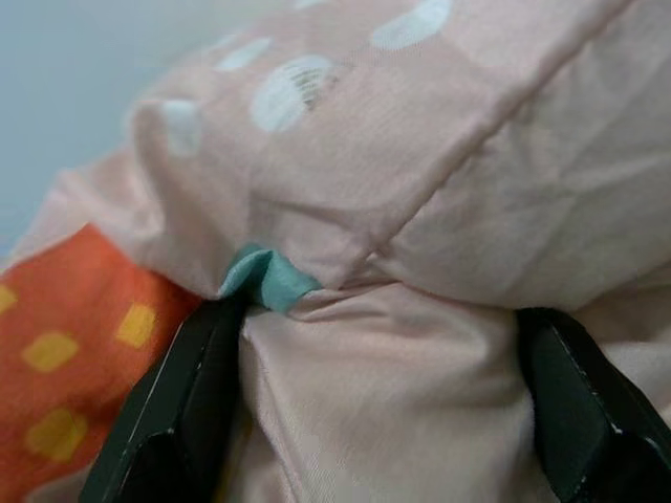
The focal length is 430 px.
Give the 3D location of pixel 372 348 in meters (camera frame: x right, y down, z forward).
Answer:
(0.007, 0.019, 0.078)

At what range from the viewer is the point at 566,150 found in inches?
2.49

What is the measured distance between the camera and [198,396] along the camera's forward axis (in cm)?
7.3

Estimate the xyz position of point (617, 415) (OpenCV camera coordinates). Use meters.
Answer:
(0.045, 0.027, 0.066)

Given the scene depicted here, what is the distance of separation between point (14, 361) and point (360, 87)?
8.5cm

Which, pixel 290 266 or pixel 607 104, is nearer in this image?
pixel 607 104

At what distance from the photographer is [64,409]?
0.253ft

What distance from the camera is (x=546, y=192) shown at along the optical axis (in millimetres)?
65

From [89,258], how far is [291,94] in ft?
0.18

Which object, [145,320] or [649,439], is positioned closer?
[649,439]

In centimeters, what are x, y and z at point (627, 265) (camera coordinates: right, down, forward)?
(5.3, 0.3, 7.6)

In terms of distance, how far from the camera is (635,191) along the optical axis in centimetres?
6.5

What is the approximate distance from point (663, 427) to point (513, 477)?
2.6cm

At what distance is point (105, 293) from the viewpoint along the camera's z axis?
8.6cm

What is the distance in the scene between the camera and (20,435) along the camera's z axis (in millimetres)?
74

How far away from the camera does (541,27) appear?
63 mm

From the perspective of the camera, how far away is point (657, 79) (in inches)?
2.44

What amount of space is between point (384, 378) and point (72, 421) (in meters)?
0.06

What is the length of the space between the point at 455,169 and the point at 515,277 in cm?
2.5

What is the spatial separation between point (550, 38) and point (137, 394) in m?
0.09
